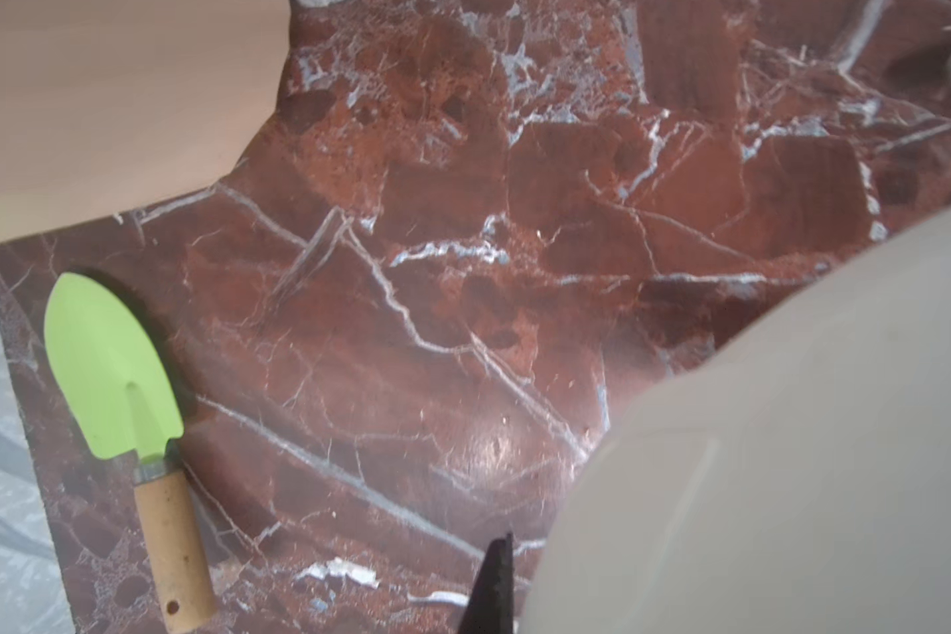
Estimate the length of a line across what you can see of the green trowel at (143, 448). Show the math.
Real span: about 19.0 cm
Edges: (65, 272), (215, 610)
Span in pixels = sqrt((215 - 65)^2 + (610 - 272)^2) = 370 px
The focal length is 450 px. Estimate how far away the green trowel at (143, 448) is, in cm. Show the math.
Distance from the camera = focal length * real span / span in pixels = 450 * 19.0 / 370 = 23.1 cm
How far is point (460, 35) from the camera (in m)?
0.17
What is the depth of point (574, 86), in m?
0.17
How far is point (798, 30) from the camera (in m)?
0.15
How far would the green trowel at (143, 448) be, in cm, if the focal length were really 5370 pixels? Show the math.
Distance from the camera = focal length * real span / span in pixels = 5370 * 19.0 / 370 = 275.8 cm
